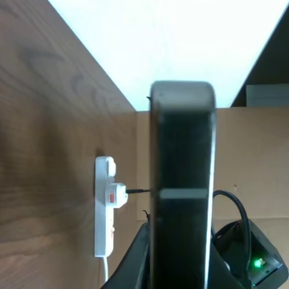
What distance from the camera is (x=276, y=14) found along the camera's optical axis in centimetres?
39.8

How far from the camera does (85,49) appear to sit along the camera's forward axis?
1.744ft

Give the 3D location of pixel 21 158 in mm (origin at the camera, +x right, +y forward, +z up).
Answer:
(-142, 327, -16)

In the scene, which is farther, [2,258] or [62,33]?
[62,33]

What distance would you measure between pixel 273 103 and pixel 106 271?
2.624 ft

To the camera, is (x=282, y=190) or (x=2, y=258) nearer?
(x=2, y=258)

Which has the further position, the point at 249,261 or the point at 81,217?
the point at 81,217

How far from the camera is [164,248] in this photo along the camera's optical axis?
0.06 metres

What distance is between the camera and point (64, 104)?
437mm

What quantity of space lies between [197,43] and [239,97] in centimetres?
51.2

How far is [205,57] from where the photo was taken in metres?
0.56

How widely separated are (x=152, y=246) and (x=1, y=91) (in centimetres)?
29.1

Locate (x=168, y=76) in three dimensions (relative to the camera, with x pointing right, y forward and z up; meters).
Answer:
(0.065, 0.675, 0.176)

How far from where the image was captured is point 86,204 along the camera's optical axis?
519 millimetres

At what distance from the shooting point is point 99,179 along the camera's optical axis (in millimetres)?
553

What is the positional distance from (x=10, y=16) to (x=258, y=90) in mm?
866

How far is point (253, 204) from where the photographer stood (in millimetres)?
886

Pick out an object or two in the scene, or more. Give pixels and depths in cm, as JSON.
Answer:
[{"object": "socket strip", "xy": [107, 212], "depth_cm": 55.1}]
